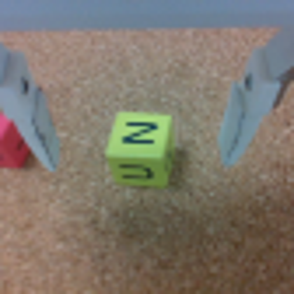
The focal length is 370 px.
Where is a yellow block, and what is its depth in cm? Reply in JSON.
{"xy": [141, 148], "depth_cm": 20.9}
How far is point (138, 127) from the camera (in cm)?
21.8
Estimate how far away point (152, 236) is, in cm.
21.6
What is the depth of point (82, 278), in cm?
20.6
